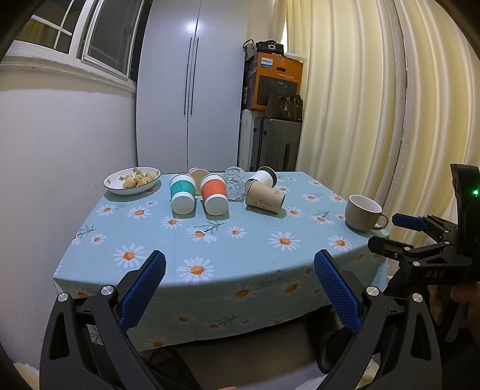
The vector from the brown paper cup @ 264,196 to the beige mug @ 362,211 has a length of 24.9 cm.
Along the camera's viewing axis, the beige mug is 37.6 cm out.
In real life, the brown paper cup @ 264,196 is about 9.2 cm long.
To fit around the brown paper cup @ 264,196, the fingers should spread 5.7 cm.
